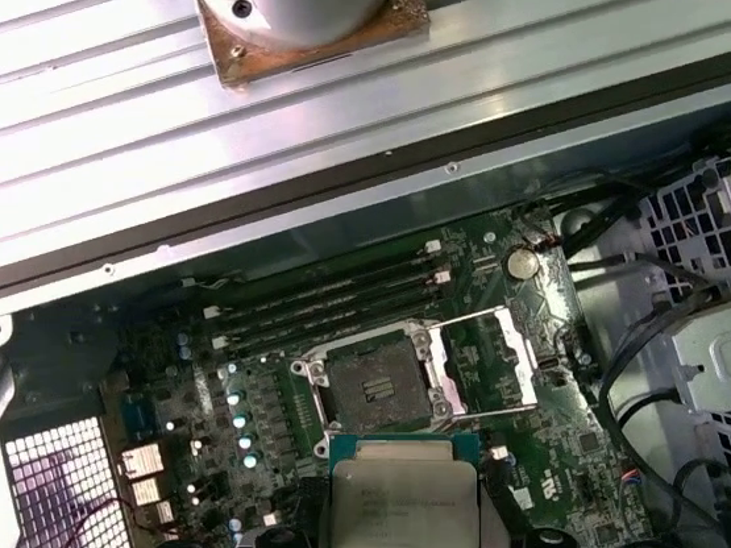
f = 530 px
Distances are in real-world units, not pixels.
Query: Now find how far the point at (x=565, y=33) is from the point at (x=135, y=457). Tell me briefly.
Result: 0.409 m
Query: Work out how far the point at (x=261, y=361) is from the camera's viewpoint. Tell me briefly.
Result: Approximately 0.342 m.
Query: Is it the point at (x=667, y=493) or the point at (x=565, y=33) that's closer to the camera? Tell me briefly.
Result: The point at (x=667, y=493) is the nearer one.
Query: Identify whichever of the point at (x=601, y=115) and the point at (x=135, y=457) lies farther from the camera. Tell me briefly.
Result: The point at (x=135, y=457) sits farther back.
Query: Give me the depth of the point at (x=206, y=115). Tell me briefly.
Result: 0.387 m from the camera.
